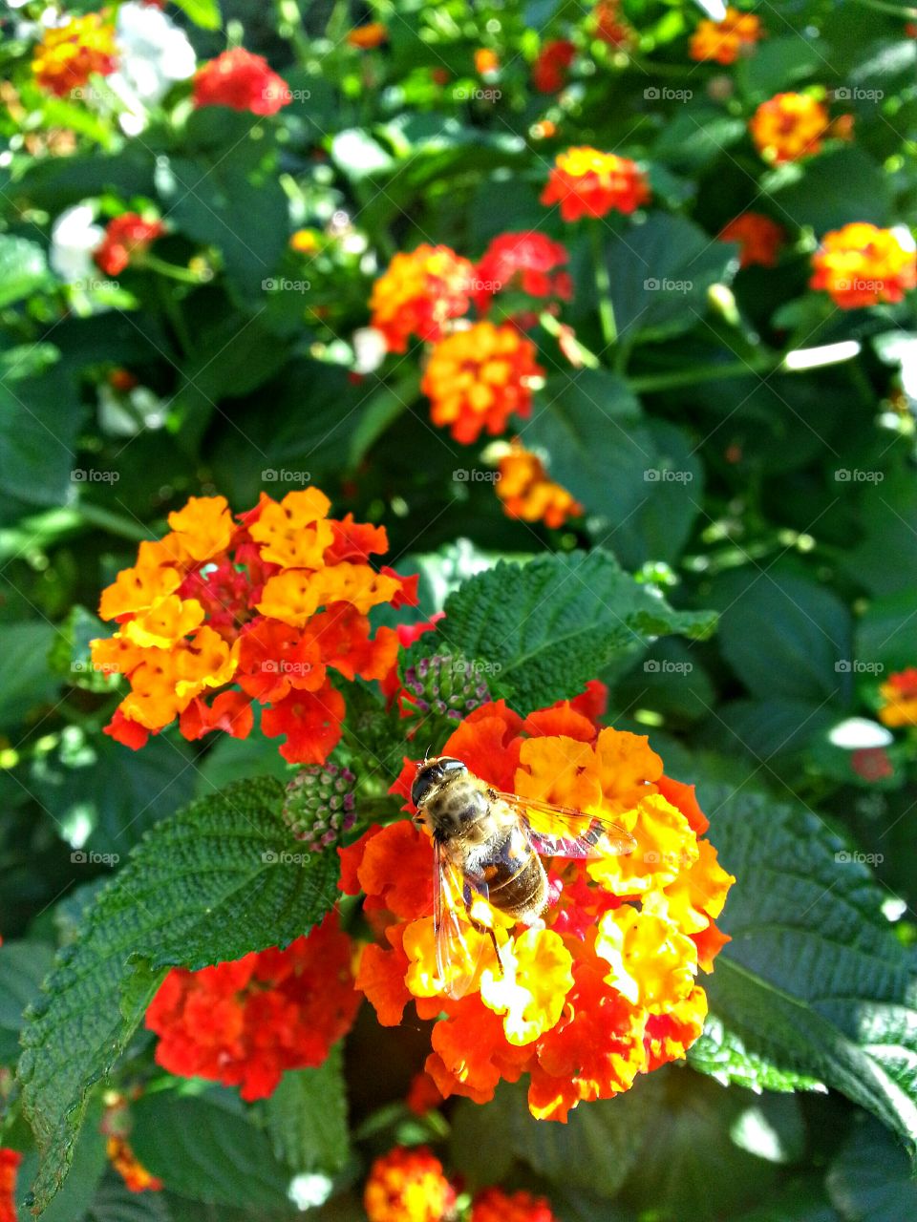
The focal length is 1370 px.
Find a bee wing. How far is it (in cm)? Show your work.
Pixel: (454, 925)
Edge pixels: (441, 845), (459, 996)
Span in the image = √((459 - 441)² + (996 - 845)²) = 152 px
Physical span ≈ 1.1 cm
Distance from the camera = focal length · physical span / span in the image = 1370 · 1.1 / 152 = 9.9 cm
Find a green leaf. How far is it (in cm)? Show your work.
Pixel: (555, 623)
Edge pixels: (420, 638), (710, 614)
Span in the image = √((710 - 420)² + (638 - 614)²) = 291 px
Physical span ≈ 2.6 cm
Distance from the camera = focal length · physical span / span in the image = 1370 · 2.6 / 291 = 12.2 cm
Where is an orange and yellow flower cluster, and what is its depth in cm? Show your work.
Pixel: (585, 939)
Edge pixels: (529, 1108), (603, 731)
Span in the image = √((603 - 529)² + (1108 - 731)²) = 384 px
Physical span ≈ 2.9 cm
Distance from the camera = focal length · physical span / span in the image = 1370 · 2.9 / 384 = 10.3 cm
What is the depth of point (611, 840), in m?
0.104
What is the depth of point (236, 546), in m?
0.122
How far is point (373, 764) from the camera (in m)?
0.122
